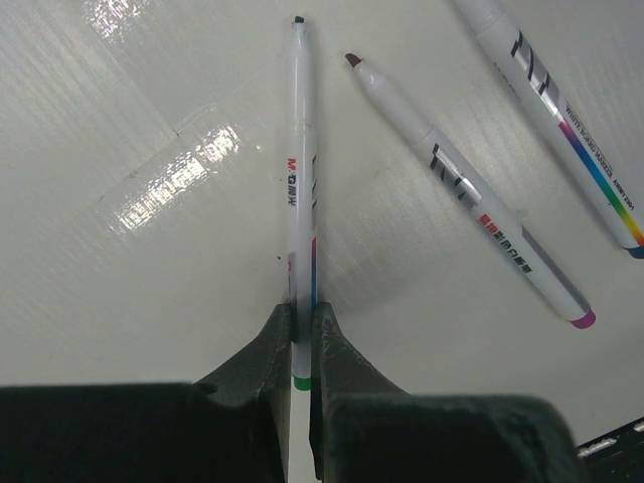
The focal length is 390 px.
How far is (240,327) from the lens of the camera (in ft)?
0.50

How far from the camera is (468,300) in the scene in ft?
0.49

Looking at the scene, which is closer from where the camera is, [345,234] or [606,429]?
[345,234]

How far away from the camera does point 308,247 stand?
0.441ft

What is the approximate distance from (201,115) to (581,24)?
117 mm

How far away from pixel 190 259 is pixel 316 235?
1.80 inches

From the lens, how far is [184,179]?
0.420 feet

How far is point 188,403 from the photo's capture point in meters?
0.03

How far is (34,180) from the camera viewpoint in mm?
126

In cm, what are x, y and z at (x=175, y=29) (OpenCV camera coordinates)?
(-4.4, -6.2, 11.1)

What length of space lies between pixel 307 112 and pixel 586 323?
13.4 centimetres

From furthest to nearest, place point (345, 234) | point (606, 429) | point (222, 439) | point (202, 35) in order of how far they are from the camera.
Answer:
point (606, 429) > point (345, 234) > point (202, 35) > point (222, 439)

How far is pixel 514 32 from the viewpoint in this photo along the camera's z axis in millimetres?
109

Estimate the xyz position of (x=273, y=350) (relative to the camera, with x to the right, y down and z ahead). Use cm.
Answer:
(-1.4, 2.6, 9.8)

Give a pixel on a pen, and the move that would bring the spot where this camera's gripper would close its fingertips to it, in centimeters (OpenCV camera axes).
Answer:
(302, 171), offset (0.0, -4.9, -2.1)

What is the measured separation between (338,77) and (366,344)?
99mm

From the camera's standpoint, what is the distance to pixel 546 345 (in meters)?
0.16

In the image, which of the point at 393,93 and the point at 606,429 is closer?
the point at 393,93
